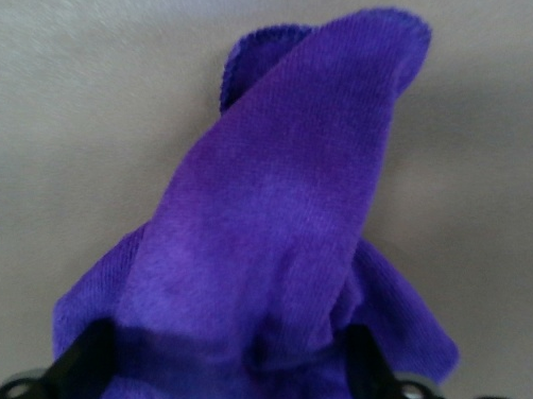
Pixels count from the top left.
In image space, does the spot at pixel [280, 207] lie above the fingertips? Yes.
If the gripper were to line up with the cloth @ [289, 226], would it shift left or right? Right.
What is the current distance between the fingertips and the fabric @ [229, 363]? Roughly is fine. Approximately 4 centimeters.
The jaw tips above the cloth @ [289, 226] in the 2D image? No.
